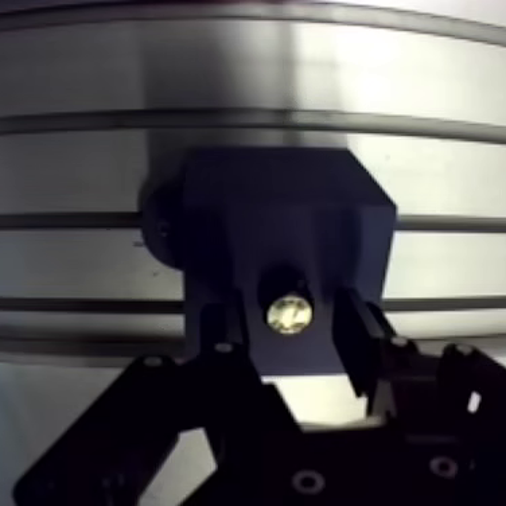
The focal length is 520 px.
closest to lens, the slotted table at (464, 96) or the dark blue block at (284, 222):
the dark blue block
required jaw opening for the bolt at (288, 315):
0.016 m
